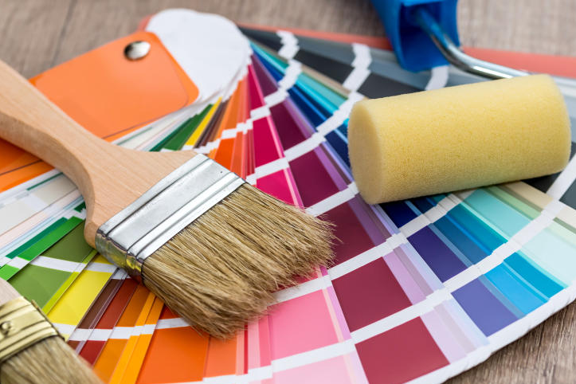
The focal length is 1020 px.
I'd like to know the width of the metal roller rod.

0.7 cm

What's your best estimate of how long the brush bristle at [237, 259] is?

6.0 cm

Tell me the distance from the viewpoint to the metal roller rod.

40.4 cm

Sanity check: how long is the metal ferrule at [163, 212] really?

5.0 cm

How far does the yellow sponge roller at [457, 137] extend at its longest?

7.7 cm

